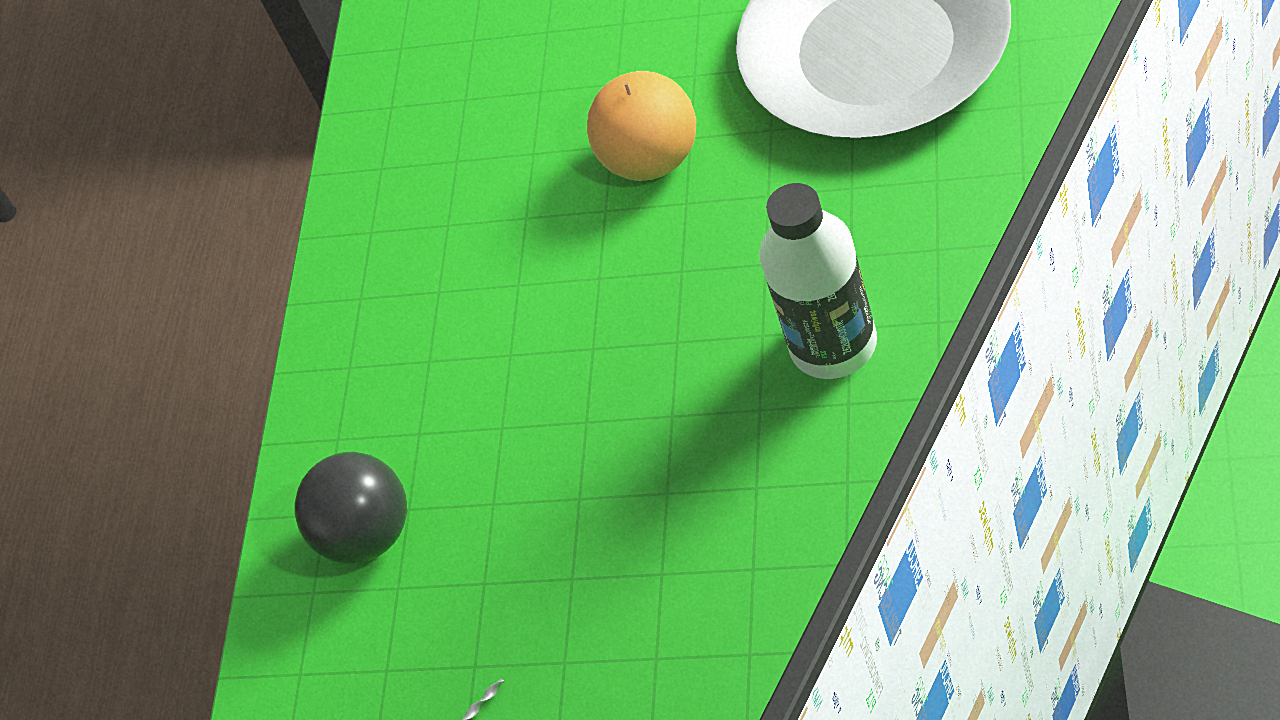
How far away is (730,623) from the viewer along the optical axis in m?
1.263

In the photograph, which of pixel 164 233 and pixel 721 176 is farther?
pixel 164 233

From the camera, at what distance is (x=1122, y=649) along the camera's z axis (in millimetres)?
1188

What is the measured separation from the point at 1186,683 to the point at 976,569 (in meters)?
0.421

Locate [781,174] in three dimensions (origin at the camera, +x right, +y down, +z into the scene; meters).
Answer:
(0.091, -0.119, 1.432)

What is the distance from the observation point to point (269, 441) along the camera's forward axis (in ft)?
4.626

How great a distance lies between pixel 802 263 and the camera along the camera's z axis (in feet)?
4.108

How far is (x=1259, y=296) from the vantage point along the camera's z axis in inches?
43.38

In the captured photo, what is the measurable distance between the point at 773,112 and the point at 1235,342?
43.5cm

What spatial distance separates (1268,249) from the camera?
1.089m

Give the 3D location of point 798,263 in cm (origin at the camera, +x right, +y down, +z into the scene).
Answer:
(8.9, -5.4, 125.3)

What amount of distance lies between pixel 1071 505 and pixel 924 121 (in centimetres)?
55.4

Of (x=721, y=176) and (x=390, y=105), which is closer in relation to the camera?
(x=721, y=176)

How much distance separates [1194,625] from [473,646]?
16.04 inches

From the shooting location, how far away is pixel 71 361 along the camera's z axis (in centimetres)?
260.5

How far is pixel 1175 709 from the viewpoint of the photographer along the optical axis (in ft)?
3.816

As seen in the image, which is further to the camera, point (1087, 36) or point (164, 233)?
point (164, 233)
